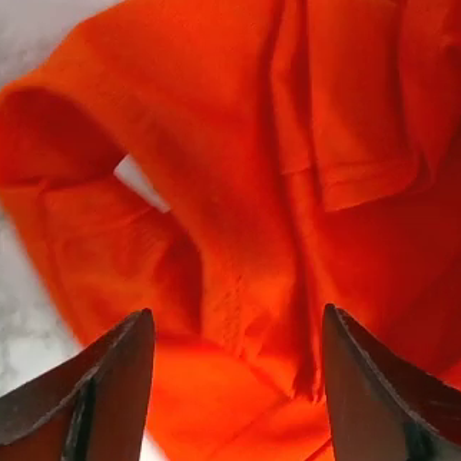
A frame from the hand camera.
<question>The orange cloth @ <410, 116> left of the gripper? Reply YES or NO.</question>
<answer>NO</answer>
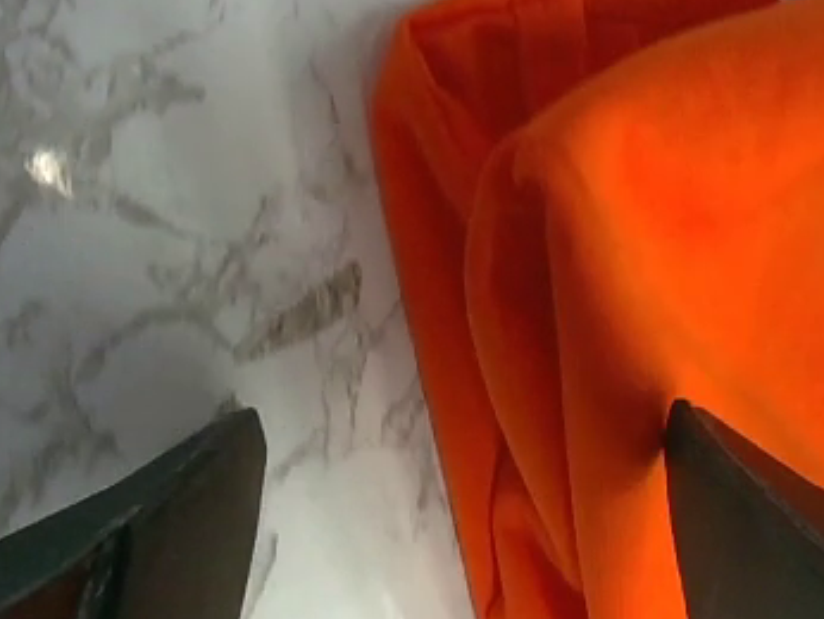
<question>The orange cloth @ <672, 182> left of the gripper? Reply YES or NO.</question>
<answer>NO</answer>
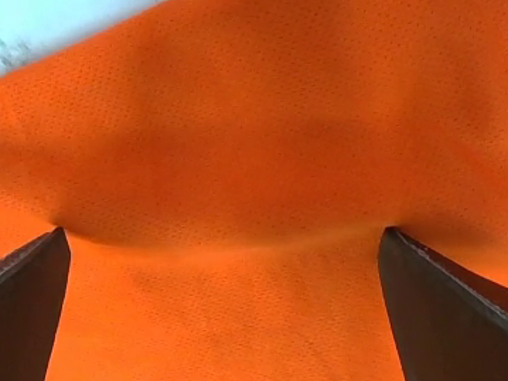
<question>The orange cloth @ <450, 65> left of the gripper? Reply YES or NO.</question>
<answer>NO</answer>
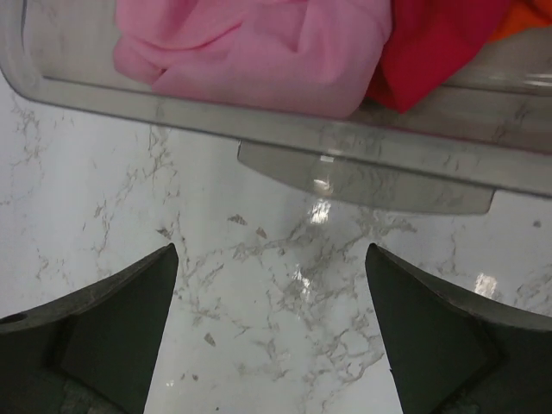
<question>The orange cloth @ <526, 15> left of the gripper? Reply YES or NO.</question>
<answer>NO</answer>
